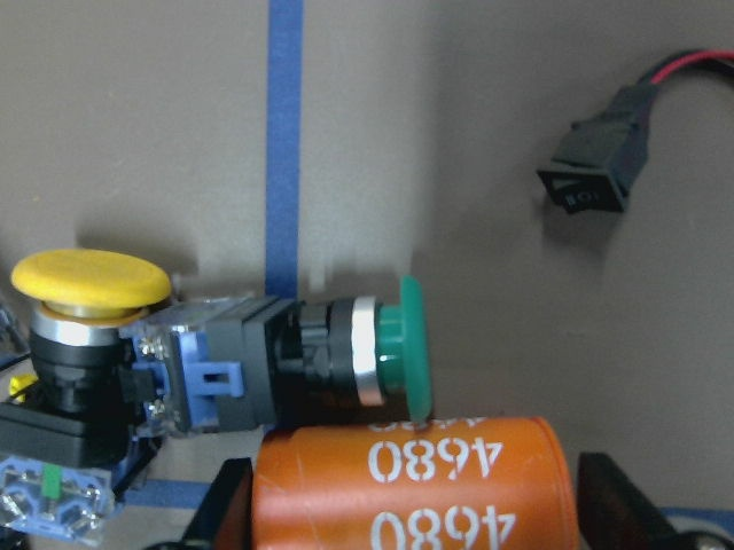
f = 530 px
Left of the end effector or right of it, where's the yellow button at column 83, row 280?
Left.

